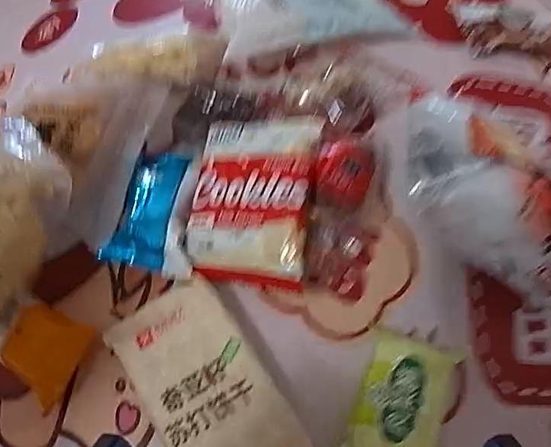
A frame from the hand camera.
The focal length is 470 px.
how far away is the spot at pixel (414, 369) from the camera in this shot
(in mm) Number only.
182
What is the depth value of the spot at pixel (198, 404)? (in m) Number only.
0.188
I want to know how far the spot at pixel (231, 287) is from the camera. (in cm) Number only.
22.6
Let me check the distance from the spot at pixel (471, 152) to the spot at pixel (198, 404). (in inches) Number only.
6.5
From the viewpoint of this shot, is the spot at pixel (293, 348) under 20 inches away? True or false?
true
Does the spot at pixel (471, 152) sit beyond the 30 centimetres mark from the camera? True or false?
false
